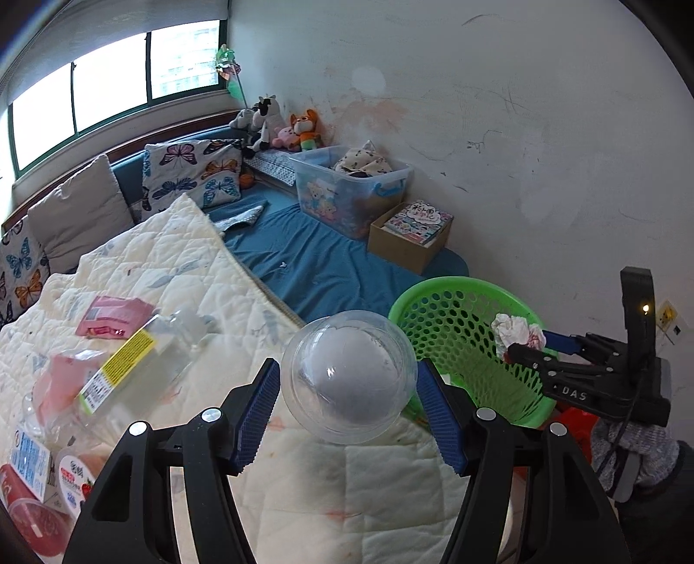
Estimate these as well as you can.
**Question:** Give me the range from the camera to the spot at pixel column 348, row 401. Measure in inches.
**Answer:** 4.4 in from the camera.

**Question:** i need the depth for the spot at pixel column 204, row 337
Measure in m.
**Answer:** It's roughly 0.260 m from the lens.

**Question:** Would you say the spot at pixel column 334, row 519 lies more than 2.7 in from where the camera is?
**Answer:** Yes.

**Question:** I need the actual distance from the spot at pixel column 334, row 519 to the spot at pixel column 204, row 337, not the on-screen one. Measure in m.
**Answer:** Just about 0.220 m.

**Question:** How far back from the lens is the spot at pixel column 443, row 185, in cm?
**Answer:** Its depth is about 88.7 cm.

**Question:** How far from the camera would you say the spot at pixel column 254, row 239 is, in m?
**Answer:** That's 0.953 m.

